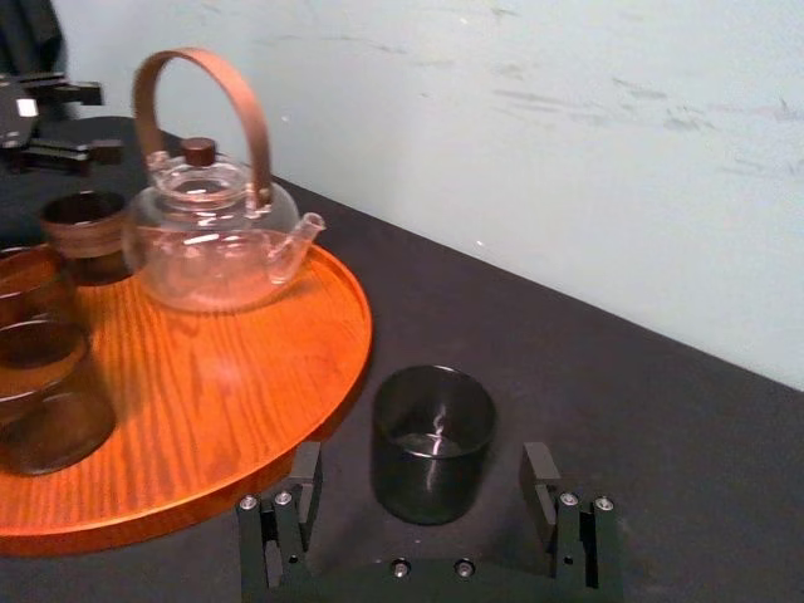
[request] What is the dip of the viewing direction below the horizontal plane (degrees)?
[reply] 34
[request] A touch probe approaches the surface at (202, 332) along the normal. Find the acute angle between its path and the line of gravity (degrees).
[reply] 1
